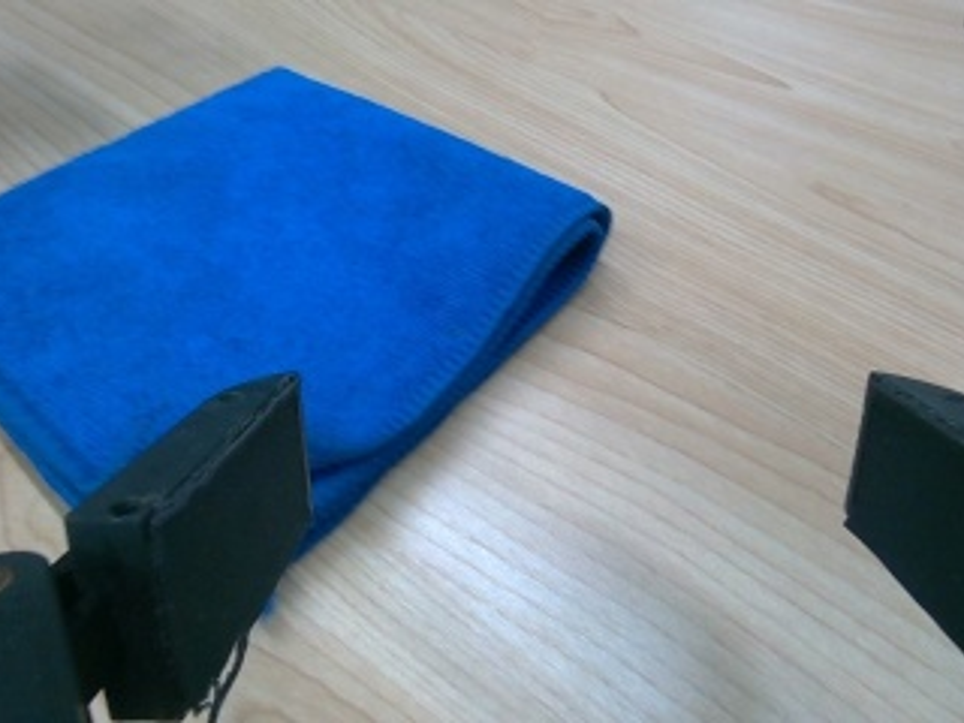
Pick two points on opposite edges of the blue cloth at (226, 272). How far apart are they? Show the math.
Actual size ≈ 14.3 cm
Edge pixels: (35, 459), (391, 113)
Size in pixels = sqrt((391 - 35)^2 + (459 - 113)^2) = 496 px
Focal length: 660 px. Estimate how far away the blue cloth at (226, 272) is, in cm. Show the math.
Depth = focal length * actual size / size in pixels = 660 * 14.3 / 496 = 19.0 cm
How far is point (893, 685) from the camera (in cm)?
13.1
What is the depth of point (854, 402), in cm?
17.1
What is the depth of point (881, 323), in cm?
18.7
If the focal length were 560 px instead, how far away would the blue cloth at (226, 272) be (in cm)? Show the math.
Depth = focal length * actual size / size in pixels = 560 * 14.3 / 496 = 16.1 cm
